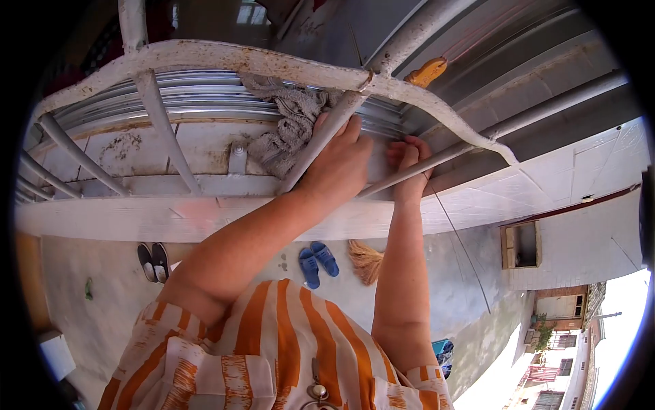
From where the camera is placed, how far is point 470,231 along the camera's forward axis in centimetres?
212.9

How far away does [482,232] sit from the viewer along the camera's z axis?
2332 mm

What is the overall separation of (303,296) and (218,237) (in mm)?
215

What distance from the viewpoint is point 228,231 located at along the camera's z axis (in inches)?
8.90

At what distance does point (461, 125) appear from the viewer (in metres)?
0.114

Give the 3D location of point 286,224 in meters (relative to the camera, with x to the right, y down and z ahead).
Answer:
(-0.058, 0.007, 0.236)

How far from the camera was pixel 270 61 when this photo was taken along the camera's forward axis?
0.747 ft

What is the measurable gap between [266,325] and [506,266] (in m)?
3.938

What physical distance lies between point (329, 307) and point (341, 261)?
1.078 meters

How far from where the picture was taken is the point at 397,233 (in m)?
0.314

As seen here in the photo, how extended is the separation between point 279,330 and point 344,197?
17.3cm

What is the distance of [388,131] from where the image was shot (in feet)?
1.189

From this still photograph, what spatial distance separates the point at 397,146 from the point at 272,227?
0.854ft

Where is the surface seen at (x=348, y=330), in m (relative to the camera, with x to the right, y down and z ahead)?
(0.015, 0.158, 0.268)

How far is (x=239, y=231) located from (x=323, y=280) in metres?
1.204

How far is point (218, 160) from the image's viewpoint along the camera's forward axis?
24.2 cm

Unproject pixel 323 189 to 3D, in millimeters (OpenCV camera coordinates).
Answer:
(-17, -36, 250)

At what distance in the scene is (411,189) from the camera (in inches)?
11.95
